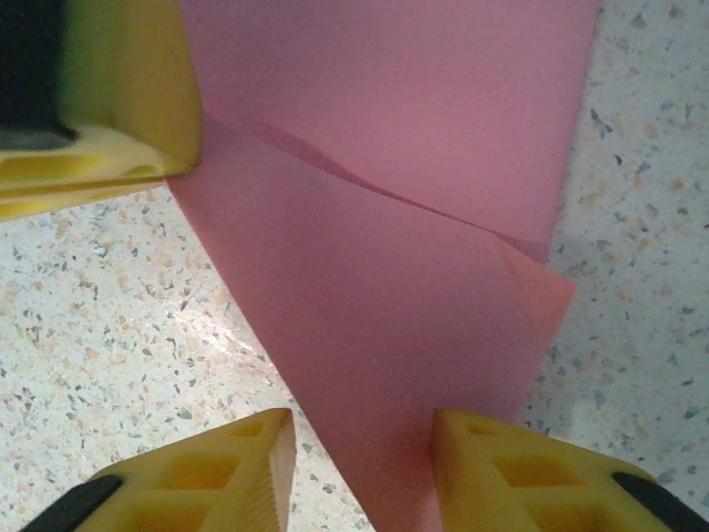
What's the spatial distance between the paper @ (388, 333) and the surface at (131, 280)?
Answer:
Approx. 75mm
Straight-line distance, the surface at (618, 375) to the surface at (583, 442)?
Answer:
Approx. 18mm
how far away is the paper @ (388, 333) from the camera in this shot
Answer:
Approx. 102mm
